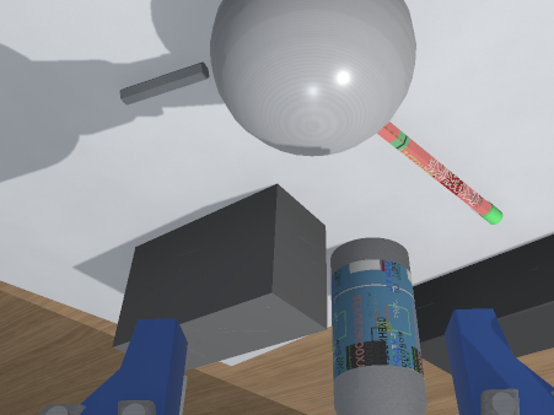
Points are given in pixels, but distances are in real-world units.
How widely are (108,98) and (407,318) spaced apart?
18.6 centimetres

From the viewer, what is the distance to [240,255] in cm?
27.9

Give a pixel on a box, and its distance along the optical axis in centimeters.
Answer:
[533,295], 30.8 centimeters

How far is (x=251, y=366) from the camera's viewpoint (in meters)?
0.49

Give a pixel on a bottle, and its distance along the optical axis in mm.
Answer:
[377, 361], 282 mm

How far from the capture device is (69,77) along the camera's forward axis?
9.48 inches

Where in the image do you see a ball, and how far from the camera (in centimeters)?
[312, 49], 15.2 centimeters

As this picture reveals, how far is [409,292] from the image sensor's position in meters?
0.32

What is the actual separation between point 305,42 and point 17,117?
165 mm

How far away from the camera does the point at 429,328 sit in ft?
1.13

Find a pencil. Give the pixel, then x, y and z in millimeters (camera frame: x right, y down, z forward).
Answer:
[440, 172], at (78, -17, 267)

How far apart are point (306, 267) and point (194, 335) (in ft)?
0.22

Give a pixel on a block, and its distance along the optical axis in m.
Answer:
(232, 279), 0.274 m

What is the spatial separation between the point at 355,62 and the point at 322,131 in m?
0.02

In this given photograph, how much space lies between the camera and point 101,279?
1.233 feet

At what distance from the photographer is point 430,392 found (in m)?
0.53

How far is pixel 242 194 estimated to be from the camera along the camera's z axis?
0.30 m

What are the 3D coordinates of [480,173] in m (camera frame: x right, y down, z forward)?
(0.103, -0.017, 0.278)

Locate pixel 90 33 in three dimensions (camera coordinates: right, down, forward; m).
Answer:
(-0.072, -0.068, 0.222)
